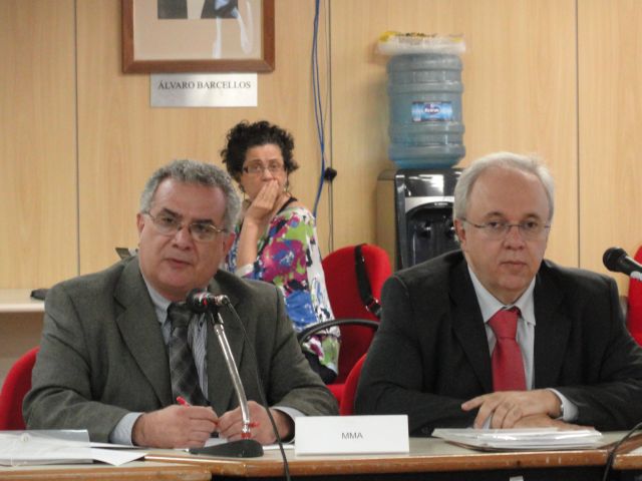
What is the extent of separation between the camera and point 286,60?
11.0m

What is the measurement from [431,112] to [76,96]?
1.79 m

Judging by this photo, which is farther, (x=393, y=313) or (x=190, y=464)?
(x=393, y=313)

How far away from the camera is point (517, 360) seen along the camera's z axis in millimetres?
5252

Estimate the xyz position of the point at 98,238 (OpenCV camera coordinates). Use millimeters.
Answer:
(-1118, -8, 10896)

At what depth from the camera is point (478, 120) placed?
1111 centimetres

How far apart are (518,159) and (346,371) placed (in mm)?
3128

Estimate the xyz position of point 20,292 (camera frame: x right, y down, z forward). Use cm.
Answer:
(-144, 25, 1040)

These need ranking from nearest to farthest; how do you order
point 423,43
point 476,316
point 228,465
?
1. point 228,465
2. point 476,316
3. point 423,43

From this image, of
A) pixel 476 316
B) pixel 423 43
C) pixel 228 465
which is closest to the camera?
pixel 228 465

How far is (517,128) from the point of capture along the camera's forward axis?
1112 centimetres

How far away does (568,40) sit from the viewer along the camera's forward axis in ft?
36.5

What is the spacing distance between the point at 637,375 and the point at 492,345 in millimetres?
382

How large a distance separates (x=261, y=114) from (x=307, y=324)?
3046 millimetres

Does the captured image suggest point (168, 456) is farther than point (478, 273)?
No

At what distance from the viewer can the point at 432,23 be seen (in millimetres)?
11050

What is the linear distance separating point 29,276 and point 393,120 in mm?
1989

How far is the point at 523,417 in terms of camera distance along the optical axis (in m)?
4.76

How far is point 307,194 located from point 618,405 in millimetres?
6052

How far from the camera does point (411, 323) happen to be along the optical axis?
5294mm

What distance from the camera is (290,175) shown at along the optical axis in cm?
1100

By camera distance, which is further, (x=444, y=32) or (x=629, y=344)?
(x=444, y=32)

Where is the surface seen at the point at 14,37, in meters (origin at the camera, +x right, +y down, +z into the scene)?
(-1.53, -1.01, 10.81)
